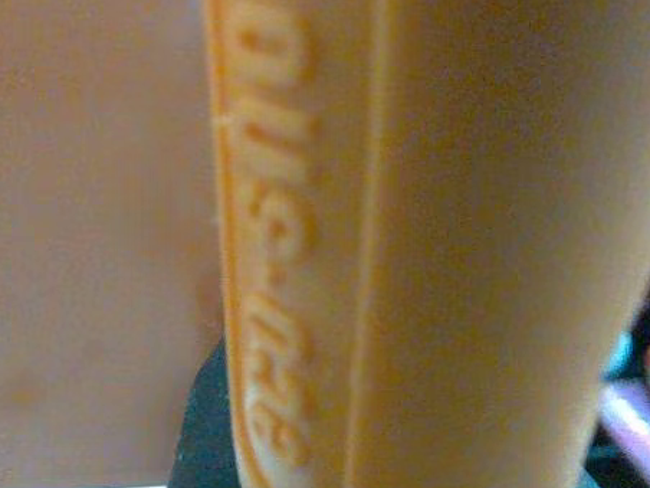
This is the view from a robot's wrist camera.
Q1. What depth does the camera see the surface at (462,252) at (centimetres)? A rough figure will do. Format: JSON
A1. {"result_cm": 5}

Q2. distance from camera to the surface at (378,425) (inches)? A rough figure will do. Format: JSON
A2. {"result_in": 2}

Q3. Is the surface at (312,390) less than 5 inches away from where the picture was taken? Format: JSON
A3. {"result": true}

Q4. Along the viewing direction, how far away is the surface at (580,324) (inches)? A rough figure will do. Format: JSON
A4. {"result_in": 2}

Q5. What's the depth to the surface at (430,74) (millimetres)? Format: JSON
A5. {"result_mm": 41}

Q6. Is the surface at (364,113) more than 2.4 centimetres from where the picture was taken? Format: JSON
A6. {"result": true}

